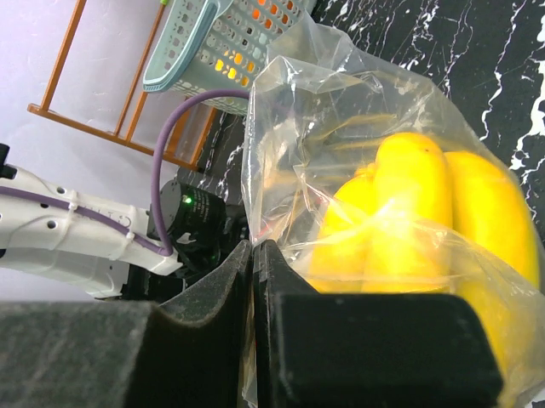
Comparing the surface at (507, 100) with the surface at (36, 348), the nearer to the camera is the surface at (36, 348).
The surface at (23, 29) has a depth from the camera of 24.6 inches.
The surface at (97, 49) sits 27.3 inches from the camera.
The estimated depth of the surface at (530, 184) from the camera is 9.6 inches.
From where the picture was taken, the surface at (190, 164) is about 27.3 inches away.
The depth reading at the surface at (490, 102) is 11.1 inches.
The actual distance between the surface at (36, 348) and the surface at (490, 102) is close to 13.5 inches.
